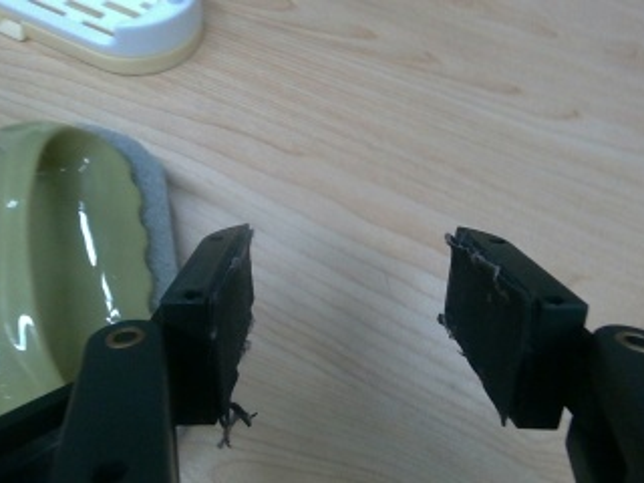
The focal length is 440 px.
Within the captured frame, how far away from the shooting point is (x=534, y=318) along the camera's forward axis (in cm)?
7.3

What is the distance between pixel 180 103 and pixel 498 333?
18.3 centimetres

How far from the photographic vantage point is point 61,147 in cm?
14.3

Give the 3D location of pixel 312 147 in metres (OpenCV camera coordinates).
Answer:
(-0.004, -0.044, 0.207)

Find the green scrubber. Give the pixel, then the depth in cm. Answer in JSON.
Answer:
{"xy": [43, 272], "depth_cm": 12.2}

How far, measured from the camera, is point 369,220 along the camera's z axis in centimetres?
19.4

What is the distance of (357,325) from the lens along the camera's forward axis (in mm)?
173

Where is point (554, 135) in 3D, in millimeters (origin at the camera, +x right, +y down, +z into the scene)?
(121, -55, 231)

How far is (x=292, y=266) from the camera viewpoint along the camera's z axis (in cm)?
18.0

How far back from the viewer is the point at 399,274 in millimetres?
185

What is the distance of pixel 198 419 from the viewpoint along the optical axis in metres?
0.075

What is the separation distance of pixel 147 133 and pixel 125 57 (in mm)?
41

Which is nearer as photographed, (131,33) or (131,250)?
(131,250)

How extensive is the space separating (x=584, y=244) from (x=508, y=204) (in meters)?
0.038

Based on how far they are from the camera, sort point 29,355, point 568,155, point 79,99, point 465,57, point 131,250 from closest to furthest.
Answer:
1. point 29,355
2. point 131,250
3. point 79,99
4. point 568,155
5. point 465,57

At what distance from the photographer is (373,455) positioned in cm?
15.3

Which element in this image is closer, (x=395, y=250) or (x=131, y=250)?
(x=131, y=250)

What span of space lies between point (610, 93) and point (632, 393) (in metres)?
0.251

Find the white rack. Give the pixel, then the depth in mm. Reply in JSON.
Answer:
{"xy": [111, 25], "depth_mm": 208}
